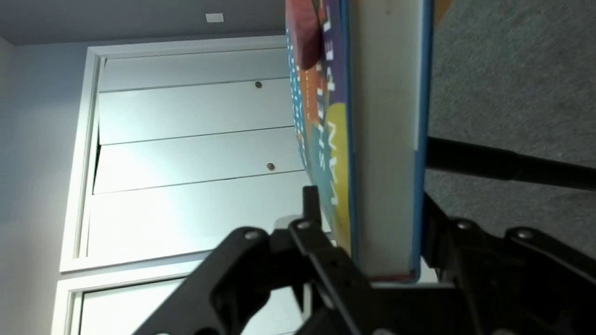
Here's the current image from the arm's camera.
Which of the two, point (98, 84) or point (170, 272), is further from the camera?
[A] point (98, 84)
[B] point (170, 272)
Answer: A
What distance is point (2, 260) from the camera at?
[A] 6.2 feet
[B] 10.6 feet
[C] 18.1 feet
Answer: A
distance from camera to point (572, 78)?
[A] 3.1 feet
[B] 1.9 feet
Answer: B
